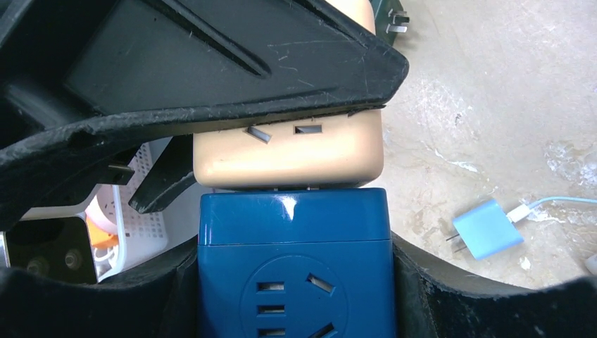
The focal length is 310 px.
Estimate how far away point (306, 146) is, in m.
0.084
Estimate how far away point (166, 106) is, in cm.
7.8
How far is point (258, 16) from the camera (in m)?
0.078
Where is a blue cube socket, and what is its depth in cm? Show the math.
Position in the image: (297, 267)
Edges: (198, 264), (392, 263)
Apparent span = sqrt((392 - 198)^2 + (264 - 263)^2) = 194 px
Physical span ≈ 5.7 cm
Depth = focal length * physical span / apparent span = 310 * 5.7 / 194 = 9.1 cm
